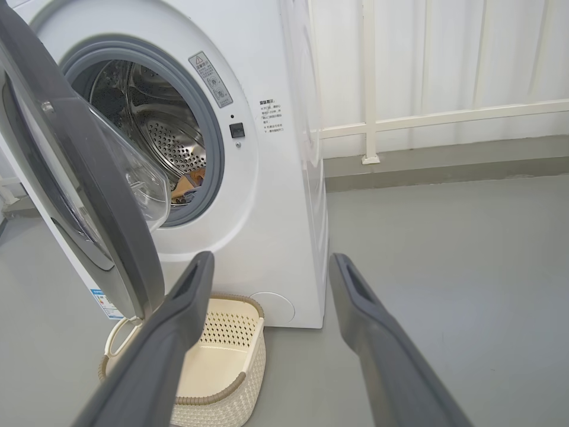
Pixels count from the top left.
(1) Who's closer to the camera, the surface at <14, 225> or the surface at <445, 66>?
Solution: the surface at <445, 66>
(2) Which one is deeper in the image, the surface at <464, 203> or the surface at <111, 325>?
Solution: the surface at <464, 203>
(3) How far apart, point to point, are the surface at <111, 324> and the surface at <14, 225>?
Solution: about 131.8 centimetres
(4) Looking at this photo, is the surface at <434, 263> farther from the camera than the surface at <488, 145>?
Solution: no
